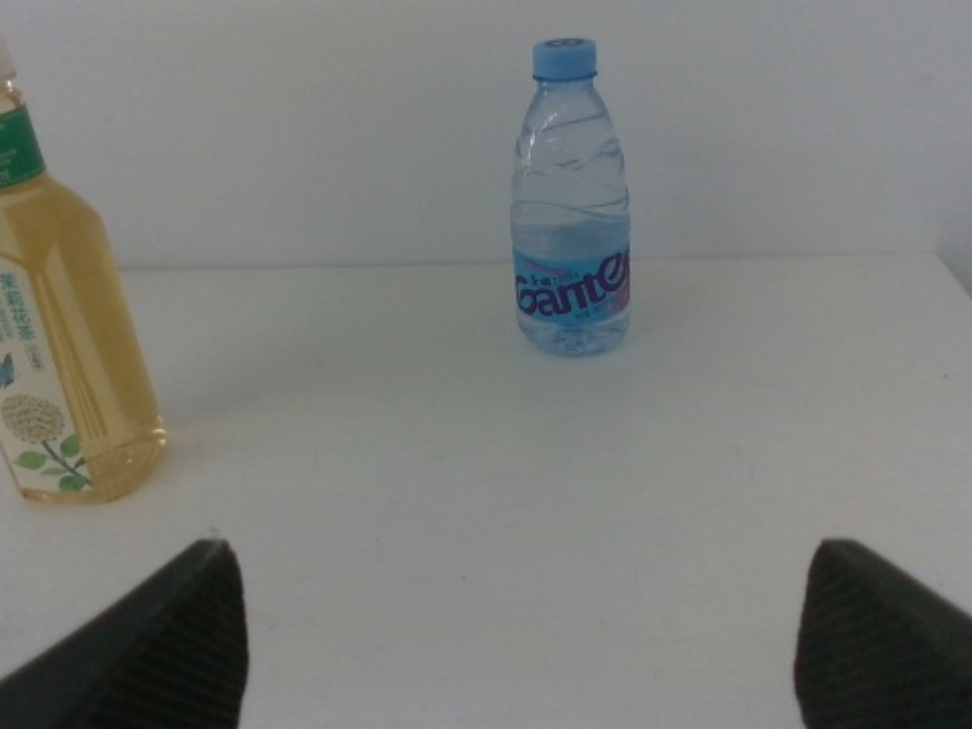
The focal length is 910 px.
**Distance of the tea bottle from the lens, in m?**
0.369m.

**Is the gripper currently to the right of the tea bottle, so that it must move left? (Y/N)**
Y.

